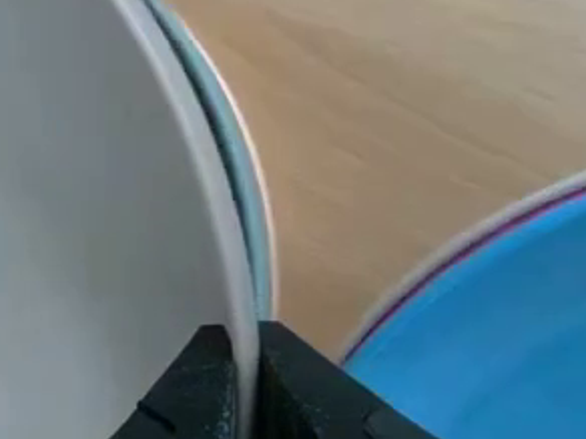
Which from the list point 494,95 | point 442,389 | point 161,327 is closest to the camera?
point 161,327

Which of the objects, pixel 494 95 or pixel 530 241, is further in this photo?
pixel 494 95

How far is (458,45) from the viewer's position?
0.160 m

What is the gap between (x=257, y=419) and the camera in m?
0.092

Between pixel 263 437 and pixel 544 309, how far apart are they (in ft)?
0.228

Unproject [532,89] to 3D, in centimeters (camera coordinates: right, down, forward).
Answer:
(5.3, -2.9, 15.8)

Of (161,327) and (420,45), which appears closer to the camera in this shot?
(161,327)

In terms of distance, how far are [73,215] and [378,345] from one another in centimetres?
6.4

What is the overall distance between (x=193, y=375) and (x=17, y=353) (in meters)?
0.070

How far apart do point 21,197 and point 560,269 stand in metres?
0.105

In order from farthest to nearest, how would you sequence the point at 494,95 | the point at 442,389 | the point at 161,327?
the point at 494,95
the point at 442,389
the point at 161,327

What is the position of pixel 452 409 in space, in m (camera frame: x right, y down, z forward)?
(0.033, 0.040, 0.142)

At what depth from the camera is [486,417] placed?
5.63 inches

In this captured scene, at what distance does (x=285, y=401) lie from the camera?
0.079 meters

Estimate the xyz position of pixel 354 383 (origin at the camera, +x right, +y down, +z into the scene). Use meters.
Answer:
(0.007, 0.021, 0.084)

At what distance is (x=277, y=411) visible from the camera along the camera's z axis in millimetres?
82

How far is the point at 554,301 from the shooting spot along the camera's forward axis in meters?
0.134

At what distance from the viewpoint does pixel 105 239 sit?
12.1 cm

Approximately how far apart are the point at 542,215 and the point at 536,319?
0.087 feet

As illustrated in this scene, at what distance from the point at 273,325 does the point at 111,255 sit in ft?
0.122

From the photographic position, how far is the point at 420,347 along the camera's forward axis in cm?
13.0

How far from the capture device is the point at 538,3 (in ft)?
0.516
